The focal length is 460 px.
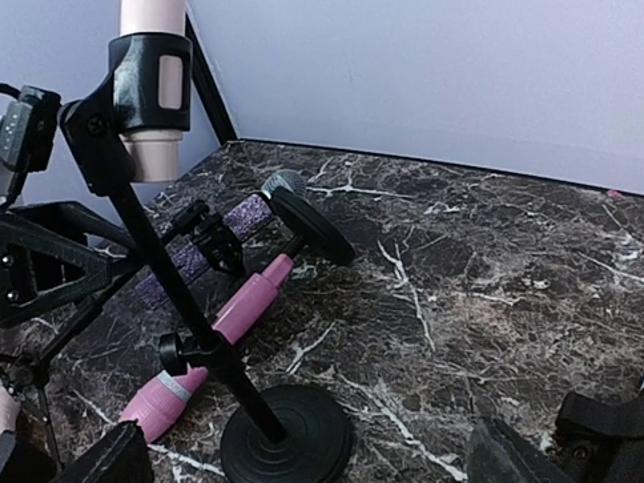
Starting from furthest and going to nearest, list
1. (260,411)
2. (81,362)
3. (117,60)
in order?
(81,362)
(260,411)
(117,60)

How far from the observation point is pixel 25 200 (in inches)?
25.31

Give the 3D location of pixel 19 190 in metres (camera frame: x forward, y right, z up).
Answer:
(0.246, -0.194, 0.030)

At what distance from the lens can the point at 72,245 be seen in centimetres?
22.5

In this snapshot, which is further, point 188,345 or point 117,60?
point 188,345

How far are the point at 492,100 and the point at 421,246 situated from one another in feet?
0.703

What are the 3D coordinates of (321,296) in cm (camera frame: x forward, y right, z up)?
(48.6, -0.1, -5.8)

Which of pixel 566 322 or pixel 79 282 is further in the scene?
pixel 566 322

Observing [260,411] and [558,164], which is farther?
[558,164]

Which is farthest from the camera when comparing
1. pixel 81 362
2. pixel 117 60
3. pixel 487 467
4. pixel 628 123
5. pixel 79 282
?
pixel 81 362

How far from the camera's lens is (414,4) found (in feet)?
1.672

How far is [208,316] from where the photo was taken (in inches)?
19.89

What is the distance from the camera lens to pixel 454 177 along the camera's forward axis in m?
0.583

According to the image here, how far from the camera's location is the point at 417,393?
0.364 m

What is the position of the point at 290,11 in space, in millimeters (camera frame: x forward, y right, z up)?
(630, -46, 349)

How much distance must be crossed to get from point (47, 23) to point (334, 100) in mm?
503

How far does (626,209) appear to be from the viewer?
0.444m

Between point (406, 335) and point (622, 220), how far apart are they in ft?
0.915

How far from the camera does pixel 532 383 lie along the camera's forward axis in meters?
0.336

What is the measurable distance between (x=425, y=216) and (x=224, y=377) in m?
0.341

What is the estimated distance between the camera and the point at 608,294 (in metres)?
0.372

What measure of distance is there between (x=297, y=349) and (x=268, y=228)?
218 millimetres

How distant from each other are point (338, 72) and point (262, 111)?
21.8 cm
